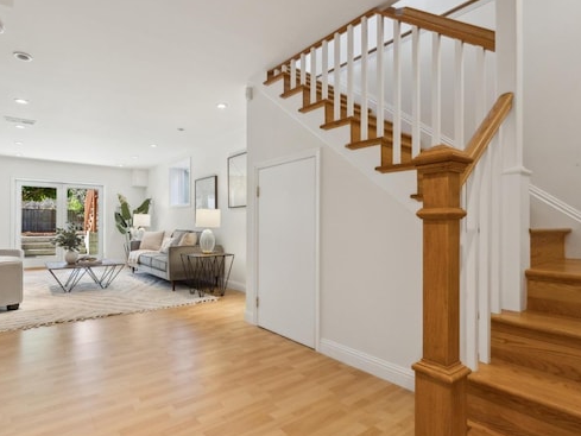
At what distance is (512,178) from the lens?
5.42 ft

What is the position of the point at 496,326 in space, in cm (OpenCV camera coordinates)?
(89, 48, 153)

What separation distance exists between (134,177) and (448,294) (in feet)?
28.5

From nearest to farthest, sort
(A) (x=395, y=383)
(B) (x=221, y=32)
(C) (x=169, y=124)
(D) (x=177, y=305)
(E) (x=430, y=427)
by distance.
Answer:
(E) (x=430, y=427) < (A) (x=395, y=383) < (B) (x=221, y=32) < (D) (x=177, y=305) < (C) (x=169, y=124)

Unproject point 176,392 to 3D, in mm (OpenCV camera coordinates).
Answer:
(-724, 1104, 2013)

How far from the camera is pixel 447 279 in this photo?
1171 millimetres

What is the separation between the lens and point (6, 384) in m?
2.01

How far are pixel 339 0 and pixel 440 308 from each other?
2.17 meters

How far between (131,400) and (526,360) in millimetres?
2041

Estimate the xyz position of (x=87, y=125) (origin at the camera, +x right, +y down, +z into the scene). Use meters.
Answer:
(-3.09, -1.40, 4.85)

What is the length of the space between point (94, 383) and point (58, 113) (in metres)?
3.83

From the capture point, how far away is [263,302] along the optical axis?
3.37m

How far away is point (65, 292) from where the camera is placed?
4.67 meters

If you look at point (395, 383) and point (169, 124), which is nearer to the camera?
point (395, 383)

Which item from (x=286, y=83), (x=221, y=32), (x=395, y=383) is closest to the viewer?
(x=395, y=383)

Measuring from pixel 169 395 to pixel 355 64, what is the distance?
3.30 m

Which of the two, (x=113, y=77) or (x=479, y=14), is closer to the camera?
(x=479, y=14)

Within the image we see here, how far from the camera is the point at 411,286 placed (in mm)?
2202

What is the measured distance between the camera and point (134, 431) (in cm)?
160

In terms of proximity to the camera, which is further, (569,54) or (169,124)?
(169,124)

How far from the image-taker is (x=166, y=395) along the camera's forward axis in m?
1.98

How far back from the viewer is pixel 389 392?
2132mm

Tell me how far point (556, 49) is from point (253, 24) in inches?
84.3
